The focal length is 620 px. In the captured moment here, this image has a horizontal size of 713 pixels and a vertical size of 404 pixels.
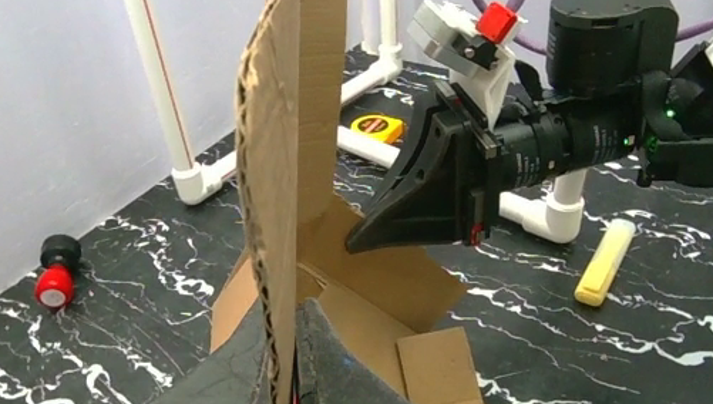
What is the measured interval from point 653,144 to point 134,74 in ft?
1.78

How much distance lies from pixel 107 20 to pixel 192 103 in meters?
0.16

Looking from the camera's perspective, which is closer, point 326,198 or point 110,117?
point 326,198

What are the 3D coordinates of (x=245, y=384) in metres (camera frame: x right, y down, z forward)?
(-0.016, 0.026, 0.086)

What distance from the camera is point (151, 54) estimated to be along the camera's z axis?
0.60 m

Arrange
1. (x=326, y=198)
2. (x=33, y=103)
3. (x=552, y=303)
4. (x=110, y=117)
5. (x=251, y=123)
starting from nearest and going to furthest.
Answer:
(x=251, y=123)
(x=326, y=198)
(x=552, y=303)
(x=33, y=103)
(x=110, y=117)

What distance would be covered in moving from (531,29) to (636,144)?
19.52 inches

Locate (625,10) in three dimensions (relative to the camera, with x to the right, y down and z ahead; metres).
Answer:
(0.156, -0.112, 0.380)

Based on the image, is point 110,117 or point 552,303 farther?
point 110,117

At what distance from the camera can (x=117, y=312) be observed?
0.58m

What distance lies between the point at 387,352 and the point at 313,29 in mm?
249

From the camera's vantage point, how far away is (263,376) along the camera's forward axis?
91 millimetres

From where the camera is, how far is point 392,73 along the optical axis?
913mm

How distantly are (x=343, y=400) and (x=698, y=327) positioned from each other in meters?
0.54

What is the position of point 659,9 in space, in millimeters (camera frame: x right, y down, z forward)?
(176, -112, 381)

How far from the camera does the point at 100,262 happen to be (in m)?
0.65

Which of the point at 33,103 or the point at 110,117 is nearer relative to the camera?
the point at 33,103

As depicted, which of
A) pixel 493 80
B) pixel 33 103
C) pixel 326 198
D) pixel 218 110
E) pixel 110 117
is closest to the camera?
pixel 493 80

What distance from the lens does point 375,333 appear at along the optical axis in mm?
472

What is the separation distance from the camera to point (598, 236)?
62.9 cm

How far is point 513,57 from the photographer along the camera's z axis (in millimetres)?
374

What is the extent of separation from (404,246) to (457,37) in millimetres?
161

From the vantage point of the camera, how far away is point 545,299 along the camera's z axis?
56.7cm
